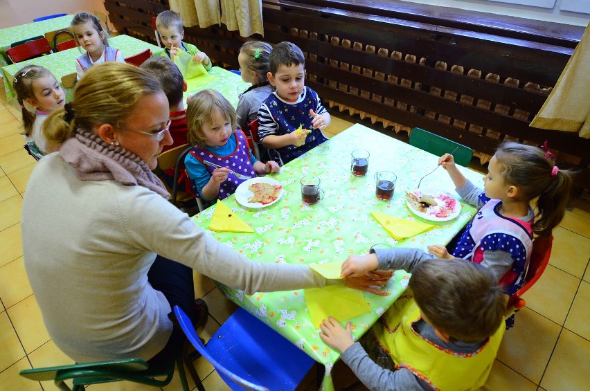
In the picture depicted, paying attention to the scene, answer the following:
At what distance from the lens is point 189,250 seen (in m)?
1.07

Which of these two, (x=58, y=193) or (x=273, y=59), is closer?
(x=58, y=193)

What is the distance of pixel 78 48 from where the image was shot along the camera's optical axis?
342 cm

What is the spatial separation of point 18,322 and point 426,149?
2.78m

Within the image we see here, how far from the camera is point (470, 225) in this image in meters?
1.52

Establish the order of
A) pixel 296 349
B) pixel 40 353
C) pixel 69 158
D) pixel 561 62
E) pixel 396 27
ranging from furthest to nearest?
pixel 396 27 → pixel 561 62 → pixel 40 353 → pixel 296 349 → pixel 69 158

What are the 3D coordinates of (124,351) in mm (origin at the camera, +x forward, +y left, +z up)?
(1255, 618, -569)

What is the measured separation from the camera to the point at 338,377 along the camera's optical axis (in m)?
1.78

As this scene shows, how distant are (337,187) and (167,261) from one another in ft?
2.99

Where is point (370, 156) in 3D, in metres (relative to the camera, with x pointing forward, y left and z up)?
(1.92, -0.42, 0.22)

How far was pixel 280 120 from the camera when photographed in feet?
7.18

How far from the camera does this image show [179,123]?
2.20 meters

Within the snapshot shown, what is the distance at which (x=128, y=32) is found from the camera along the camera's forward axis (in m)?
6.57

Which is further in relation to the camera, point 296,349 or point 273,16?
point 273,16

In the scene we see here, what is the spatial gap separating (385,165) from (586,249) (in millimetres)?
1805

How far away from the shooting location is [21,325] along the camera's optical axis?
215cm

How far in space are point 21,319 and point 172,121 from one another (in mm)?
1572

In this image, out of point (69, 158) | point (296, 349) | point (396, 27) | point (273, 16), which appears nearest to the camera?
point (69, 158)

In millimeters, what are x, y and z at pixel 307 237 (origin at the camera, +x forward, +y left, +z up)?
(1451, -54, -178)

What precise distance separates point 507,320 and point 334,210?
0.99 metres

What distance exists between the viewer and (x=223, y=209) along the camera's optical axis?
5.23 ft

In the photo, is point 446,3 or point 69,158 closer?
point 69,158

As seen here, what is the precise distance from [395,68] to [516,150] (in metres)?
2.16
